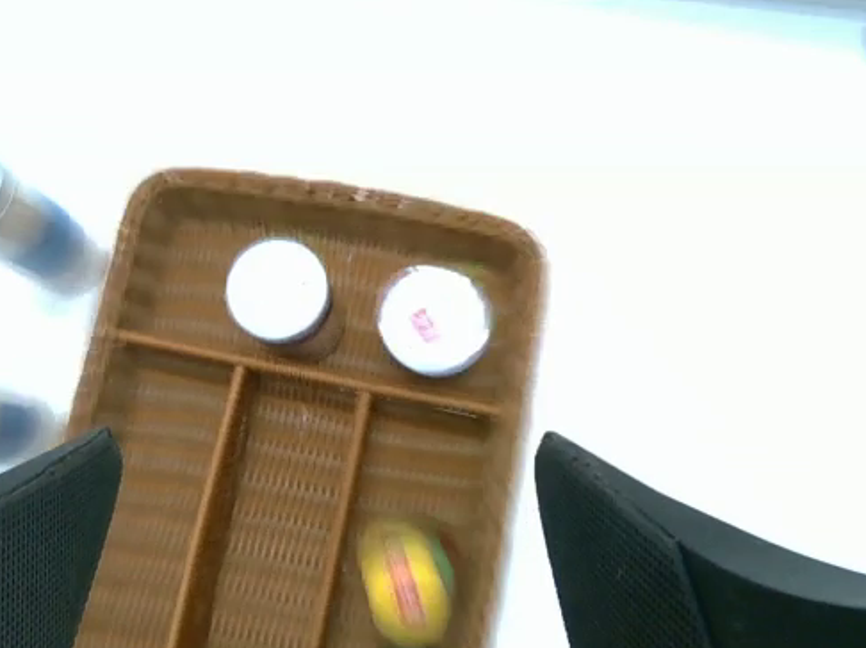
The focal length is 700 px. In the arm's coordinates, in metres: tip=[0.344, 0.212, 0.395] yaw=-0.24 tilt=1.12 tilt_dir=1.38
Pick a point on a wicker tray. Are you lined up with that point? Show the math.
Wicker tray: pixel (225, 647)
Spot straight below the gripper: (398, 506)
Gap right in the image ~ -0.125 m
Gap up in the image ~ -0.101 m
Image right, in the arm's axes = (cos(yaw), sin(yaw)) = (cos(-0.24), sin(-0.24)) = (0.971, -0.238)
Image up, in the arm's axes = (-sin(yaw), cos(yaw)) = (0.238, 0.971)
Move = gap right * image right + gap up * image up = -0.125 * (0.971, -0.238) + (-0.101) * (0.238, 0.971) = (-0.145, -0.068) m
Goal = tip + move = (0.344, 0.212) + (-0.145, -0.068) = (0.199, 0.144) m
Length of the move = sqrt((-0.145)**2 + (-0.068)**2) = 0.160 m
Lined up (within 0.02 m)? 0.160 >= 0.02, so no
